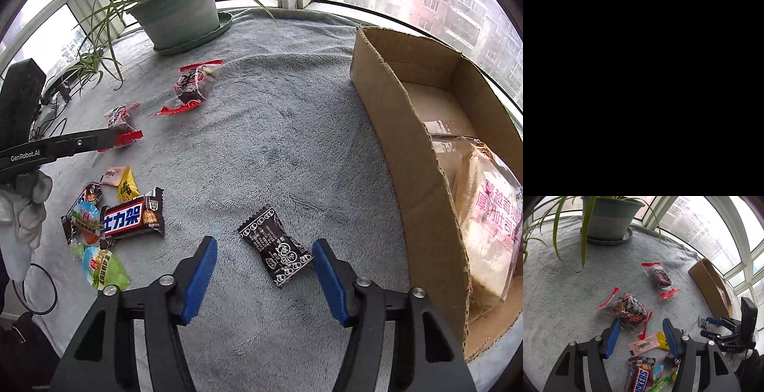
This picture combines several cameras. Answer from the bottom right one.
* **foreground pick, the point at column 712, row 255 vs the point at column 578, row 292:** the point at column 578, row 292
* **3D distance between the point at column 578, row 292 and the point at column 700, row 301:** 308 mm
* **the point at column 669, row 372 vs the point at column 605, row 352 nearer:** the point at column 605, row 352
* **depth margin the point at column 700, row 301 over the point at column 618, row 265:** 76 mm
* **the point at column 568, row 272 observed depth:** 121 mm
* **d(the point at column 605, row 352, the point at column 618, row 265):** 152 mm
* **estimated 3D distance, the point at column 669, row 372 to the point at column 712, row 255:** 682 mm
